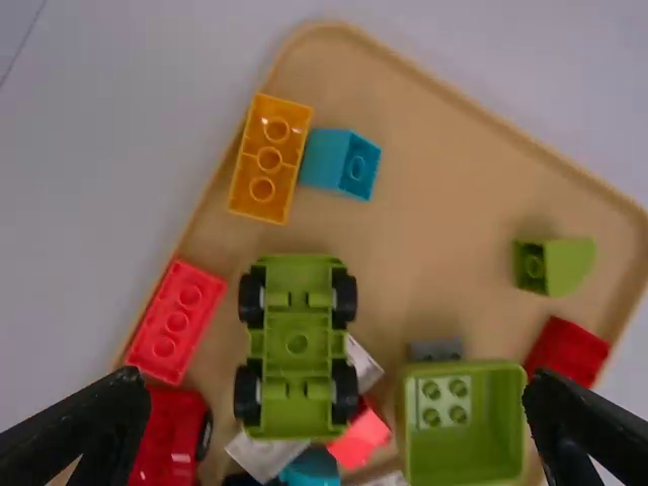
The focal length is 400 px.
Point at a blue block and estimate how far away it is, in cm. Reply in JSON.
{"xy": [340, 161], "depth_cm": 20.7}
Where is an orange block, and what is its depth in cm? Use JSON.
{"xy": [261, 189], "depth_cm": 21.5}
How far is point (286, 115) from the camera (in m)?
0.214
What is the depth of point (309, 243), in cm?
23.7
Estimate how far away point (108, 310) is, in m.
0.229
